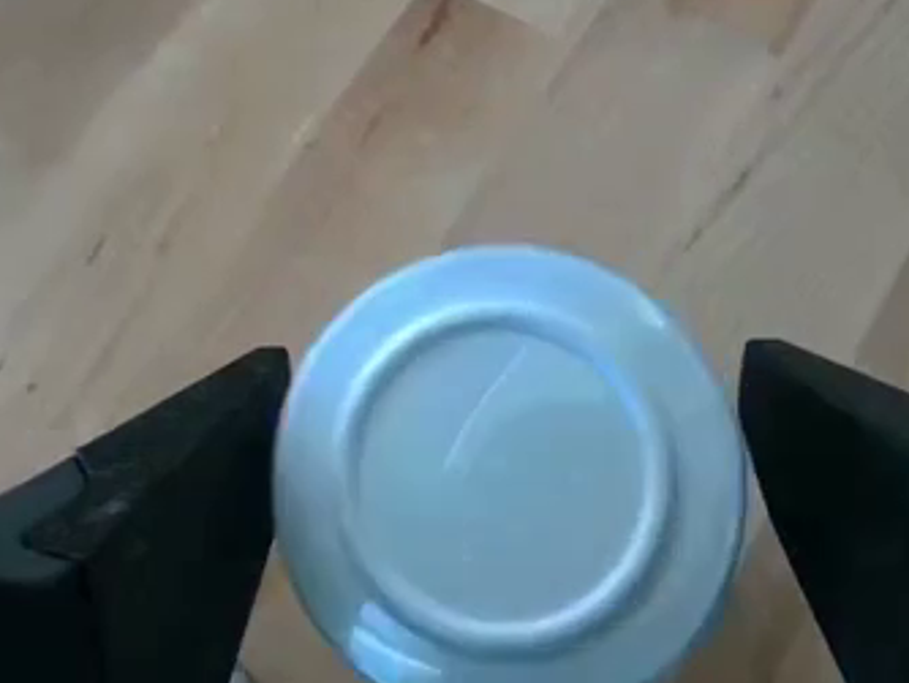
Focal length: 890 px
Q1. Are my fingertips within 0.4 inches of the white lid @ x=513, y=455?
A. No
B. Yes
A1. A

